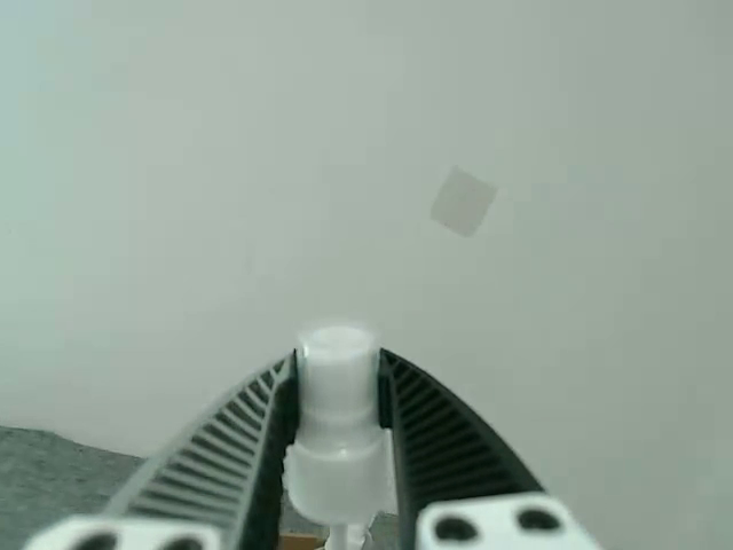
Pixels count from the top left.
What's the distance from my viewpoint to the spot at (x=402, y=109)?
44.4cm
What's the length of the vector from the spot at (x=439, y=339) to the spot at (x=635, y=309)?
19.6cm
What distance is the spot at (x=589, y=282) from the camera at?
50.5cm
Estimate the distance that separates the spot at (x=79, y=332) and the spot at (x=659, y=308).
56.6cm
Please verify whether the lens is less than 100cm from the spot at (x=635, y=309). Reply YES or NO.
YES
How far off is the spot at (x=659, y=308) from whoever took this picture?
52.1cm
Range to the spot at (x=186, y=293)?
49.6cm
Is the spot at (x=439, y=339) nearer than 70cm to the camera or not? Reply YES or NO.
YES
